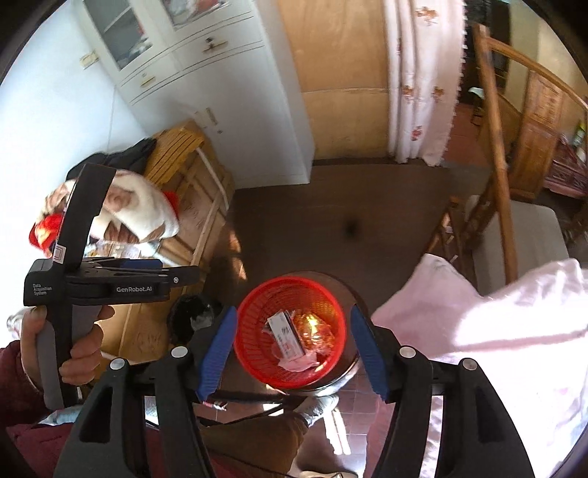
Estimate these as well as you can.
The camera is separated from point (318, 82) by 41.3 inches.
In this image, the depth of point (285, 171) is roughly 49.3 inches.
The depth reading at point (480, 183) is 44.1 inches.
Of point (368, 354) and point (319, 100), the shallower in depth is point (368, 354).
